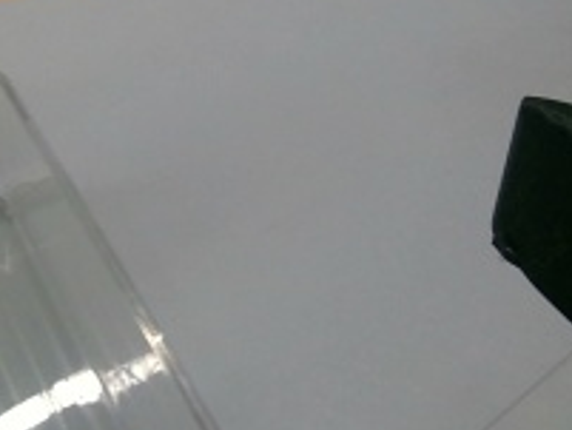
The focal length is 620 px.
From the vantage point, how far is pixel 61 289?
0.237m

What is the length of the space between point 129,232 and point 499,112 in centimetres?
23.8

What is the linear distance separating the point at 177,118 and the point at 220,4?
9.7 cm

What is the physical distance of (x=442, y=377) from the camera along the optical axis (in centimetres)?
27.6

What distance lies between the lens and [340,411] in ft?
0.826

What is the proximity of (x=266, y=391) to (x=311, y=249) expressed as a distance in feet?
0.232

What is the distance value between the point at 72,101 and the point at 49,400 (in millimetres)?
144

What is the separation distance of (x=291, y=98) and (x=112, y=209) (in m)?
0.123

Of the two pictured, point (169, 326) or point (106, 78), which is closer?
point (169, 326)

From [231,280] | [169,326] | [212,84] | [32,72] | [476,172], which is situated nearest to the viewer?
[169,326]

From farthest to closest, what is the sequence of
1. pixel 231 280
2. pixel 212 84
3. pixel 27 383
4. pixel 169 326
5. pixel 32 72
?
1. pixel 212 84
2. pixel 32 72
3. pixel 231 280
4. pixel 169 326
5. pixel 27 383

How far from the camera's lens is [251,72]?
33.7cm

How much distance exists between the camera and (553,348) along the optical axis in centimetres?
30.5

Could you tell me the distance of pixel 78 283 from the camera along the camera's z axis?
24.1cm

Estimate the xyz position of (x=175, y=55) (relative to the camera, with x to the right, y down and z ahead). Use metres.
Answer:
(-0.061, -0.087, 0.326)

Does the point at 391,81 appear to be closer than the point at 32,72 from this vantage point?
No

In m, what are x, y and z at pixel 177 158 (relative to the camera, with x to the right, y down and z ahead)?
(-0.052, -0.027, 0.291)

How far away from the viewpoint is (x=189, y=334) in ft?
0.808

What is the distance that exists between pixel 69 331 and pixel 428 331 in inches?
6.06

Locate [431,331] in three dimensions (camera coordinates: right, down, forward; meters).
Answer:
(0.062, 0.051, 0.286)

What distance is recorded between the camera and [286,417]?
0.797 feet

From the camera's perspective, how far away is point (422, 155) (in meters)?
0.344

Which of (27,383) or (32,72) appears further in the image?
(32,72)
